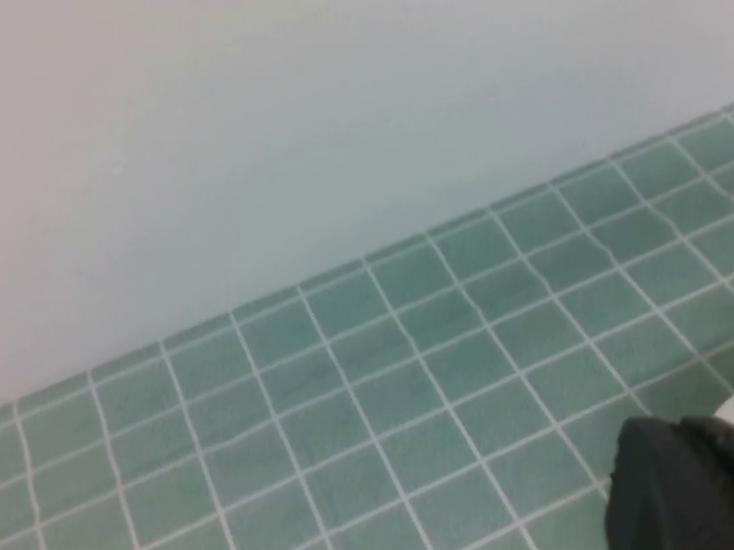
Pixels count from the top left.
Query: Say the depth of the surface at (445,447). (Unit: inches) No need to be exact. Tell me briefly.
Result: 19 inches.
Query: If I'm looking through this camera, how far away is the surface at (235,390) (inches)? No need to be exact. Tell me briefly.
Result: That's 21 inches.
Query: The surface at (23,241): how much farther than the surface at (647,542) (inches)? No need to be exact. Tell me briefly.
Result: Looks like 14 inches.
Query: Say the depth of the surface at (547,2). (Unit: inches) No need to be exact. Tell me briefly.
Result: Close to 19 inches.
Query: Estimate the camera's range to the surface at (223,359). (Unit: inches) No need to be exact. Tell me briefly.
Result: That's 21 inches.
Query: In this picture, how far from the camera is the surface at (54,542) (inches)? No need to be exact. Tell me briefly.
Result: Maybe 19 inches.
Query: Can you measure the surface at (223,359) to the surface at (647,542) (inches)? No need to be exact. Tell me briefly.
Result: Around 18 inches.
